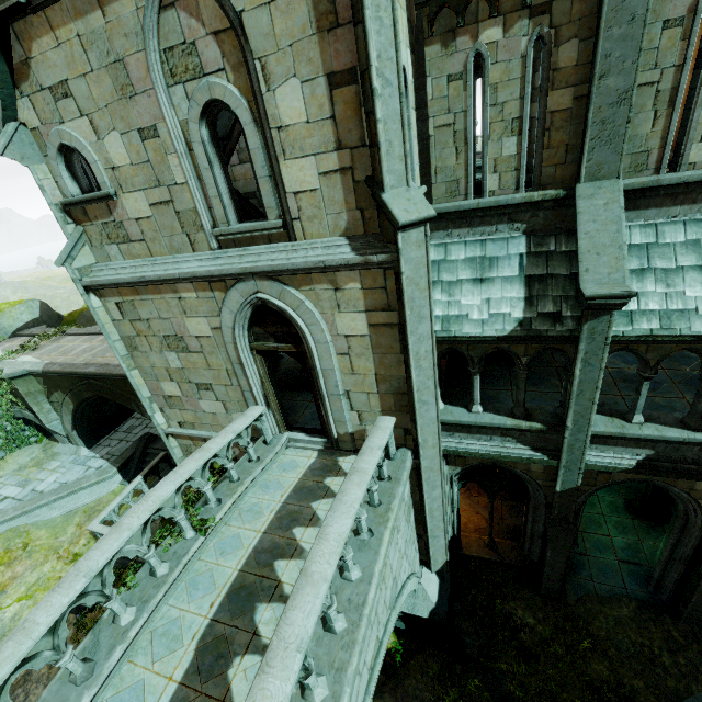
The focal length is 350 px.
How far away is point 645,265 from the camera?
20.9ft

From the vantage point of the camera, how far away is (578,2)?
5.51 metres

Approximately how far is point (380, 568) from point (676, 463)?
269 inches

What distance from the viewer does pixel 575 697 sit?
852cm

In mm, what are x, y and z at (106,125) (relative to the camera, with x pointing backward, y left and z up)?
(-6289, 4373, 4039)

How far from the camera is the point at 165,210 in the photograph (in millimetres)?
6812

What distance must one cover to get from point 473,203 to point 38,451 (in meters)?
23.8

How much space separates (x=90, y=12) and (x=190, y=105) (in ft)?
6.23

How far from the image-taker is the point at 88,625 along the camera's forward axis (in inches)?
455

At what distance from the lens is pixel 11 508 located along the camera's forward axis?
15297mm

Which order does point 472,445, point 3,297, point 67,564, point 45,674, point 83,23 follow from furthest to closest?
point 3,297, point 67,564, point 45,674, point 472,445, point 83,23

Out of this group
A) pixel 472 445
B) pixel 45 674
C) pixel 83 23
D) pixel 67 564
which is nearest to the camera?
pixel 83 23

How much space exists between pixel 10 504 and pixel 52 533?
2.61 metres

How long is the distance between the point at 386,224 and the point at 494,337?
336cm

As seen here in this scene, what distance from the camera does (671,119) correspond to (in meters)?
5.82

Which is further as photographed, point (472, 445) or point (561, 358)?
point (561, 358)

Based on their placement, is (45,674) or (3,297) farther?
(3,297)

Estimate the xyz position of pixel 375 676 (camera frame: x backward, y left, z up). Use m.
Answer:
(-5.53, -0.39, -5.13)

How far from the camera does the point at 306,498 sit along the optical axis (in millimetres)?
7098

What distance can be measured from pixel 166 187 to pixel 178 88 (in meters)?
1.62

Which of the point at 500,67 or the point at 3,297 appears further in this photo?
the point at 3,297

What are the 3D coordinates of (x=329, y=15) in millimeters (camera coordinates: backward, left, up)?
(-4555, 278, 4348)

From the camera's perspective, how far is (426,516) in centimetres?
838
